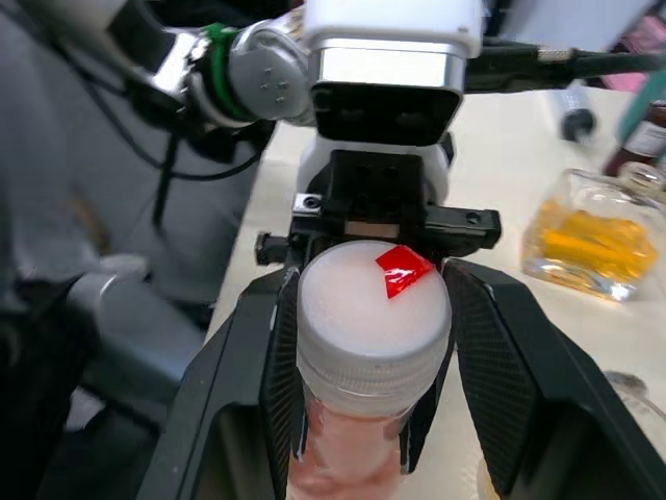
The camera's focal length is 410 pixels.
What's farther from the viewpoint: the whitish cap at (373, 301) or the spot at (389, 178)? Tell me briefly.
The spot at (389, 178), by depth.
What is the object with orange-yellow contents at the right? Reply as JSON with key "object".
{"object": "glass bottle"}
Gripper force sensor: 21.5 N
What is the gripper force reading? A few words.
21.5 N
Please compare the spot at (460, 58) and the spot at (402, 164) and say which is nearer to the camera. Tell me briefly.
That would be the spot at (460, 58).
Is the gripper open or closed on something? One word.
Closed
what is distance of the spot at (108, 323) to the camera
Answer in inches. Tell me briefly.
Looks like 16.0 inches.
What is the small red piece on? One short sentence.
The small red piece is on top of a white lid.
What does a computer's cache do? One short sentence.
A cache keeps frequently used data close at hand so it can be accessed faster.
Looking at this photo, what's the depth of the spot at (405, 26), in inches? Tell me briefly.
About 3.7 inches.
